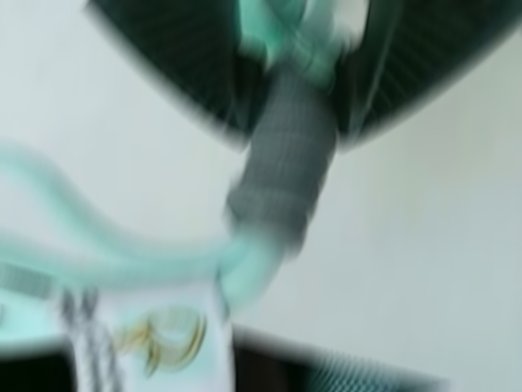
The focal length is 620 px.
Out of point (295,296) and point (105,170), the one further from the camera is point (295,296).
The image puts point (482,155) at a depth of 0.429 m.
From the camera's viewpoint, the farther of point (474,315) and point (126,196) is point (474,315).
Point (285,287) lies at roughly 0.472 m from the camera.
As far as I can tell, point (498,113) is 0.414 m from the camera.
